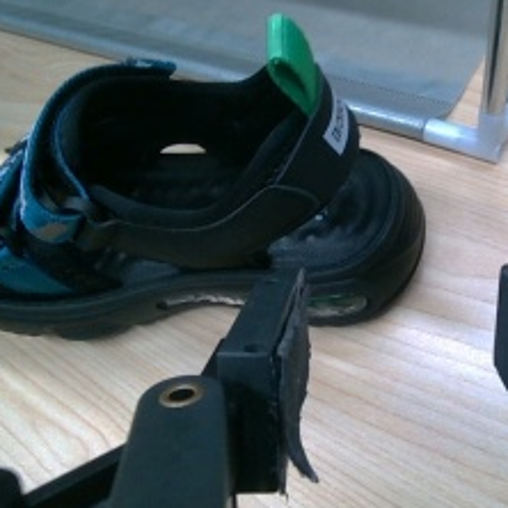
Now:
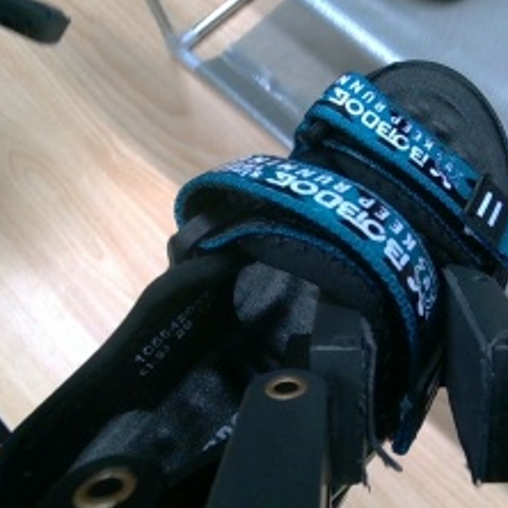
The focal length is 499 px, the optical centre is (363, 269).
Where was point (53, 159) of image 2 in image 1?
out of view
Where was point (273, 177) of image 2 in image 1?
moved
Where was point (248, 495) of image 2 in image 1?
on the gripper
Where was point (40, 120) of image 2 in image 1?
out of view
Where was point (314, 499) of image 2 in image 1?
on the gripper
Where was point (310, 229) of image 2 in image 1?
moved
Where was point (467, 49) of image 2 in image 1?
out of view
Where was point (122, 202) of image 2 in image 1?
out of view
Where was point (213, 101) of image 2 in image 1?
out of view
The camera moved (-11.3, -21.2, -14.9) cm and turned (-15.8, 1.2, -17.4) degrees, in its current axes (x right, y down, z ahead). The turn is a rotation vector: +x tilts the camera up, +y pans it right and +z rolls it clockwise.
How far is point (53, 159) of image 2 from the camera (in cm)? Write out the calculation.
Match in image 1: out of view, so can't triangulate
Depth ~ 41.1 cm
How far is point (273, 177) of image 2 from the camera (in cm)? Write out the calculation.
Match in image 1: it moved, so can't triangulate
Depth ~ 9.2 cm
